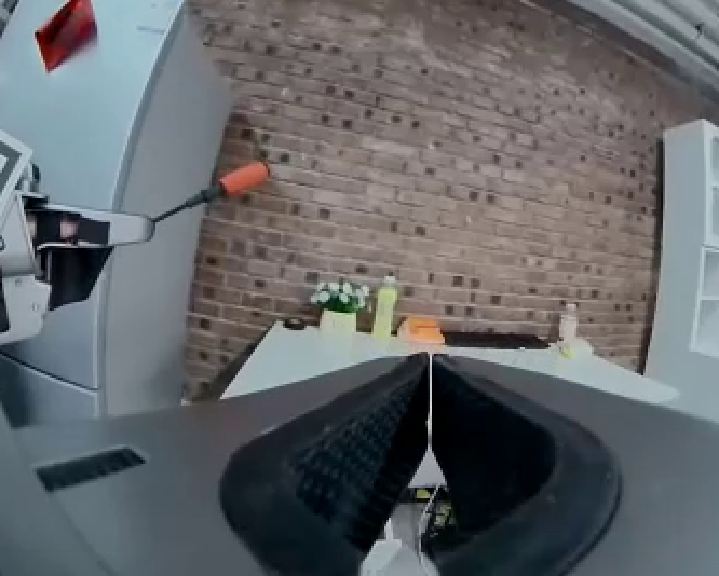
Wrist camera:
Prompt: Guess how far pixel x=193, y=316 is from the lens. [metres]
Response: 1.22 m.

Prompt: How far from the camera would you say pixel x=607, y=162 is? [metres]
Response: 1.21 m.

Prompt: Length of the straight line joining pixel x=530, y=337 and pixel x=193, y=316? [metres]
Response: 1.32 m.

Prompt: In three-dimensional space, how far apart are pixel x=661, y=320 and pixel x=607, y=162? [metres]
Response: 0.86 m.

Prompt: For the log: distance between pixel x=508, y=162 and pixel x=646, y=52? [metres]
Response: 1.33 m.

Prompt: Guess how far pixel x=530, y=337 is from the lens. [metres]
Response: 1.28 m.

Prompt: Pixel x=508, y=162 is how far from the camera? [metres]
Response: 1.18 m.

